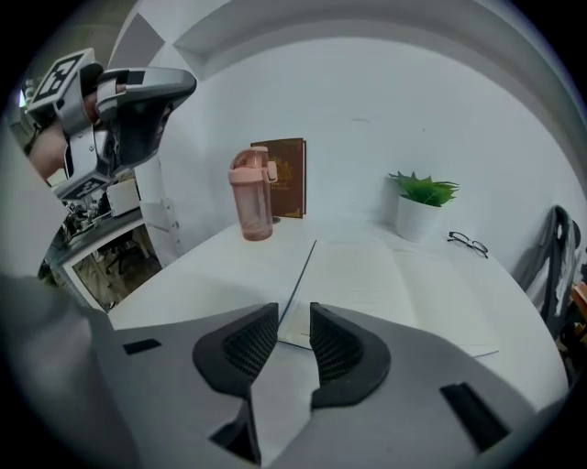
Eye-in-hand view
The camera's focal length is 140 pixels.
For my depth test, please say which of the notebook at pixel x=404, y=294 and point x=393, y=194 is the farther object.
Point x=393, y=194.
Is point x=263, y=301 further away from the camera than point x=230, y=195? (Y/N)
N.
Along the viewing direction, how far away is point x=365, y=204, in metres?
0.367 metres.
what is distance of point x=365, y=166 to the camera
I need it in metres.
0.322 metres.
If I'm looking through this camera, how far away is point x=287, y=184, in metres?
0.365 metres.
